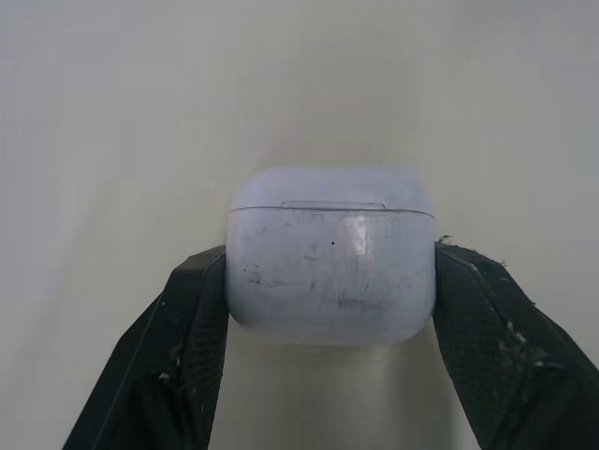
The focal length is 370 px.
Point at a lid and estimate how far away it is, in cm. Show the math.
Location: (300, 187)
Edge pixels: (244, 187), (422, 191)
Apparent span = sqrt((422 - 244)^2 + (191 - 187)^2) = 178 px
Physical span ≈ 4.3 cm
Depth = focal length * physical span / apparent span = 370 * 4.3 / 178 = 8.9 cm
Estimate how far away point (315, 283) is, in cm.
8.0
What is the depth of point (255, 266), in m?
0.082
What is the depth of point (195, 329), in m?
0.066
